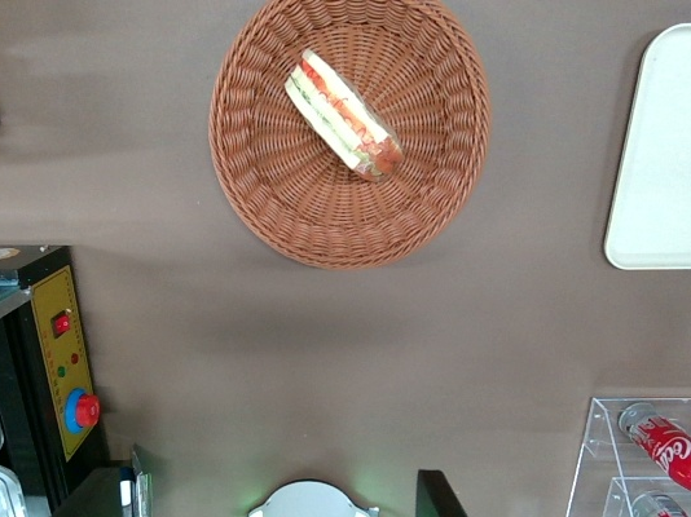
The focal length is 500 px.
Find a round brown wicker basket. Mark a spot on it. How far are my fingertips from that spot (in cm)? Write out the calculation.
Where the fingertips would meet: pixel (272, 477), depth ≈ 16.3 cm
Round brown wicker basket: pixel (405, 52), depth ≈ 53.1 cm
Forward = object depth − fingertip depth = 53.1 − 16.3 = 36.8 cm
Right of the fingertips ≈ 11.4 cm
Down from the fingertips ≈ -33.4 cm
Distance = √(forward² + right² + down²) = √(36.8² + 11.4² + (-33.4)²) = 51.0 cm
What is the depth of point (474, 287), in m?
0.642
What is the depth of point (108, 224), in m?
0.625
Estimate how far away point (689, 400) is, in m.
0.691
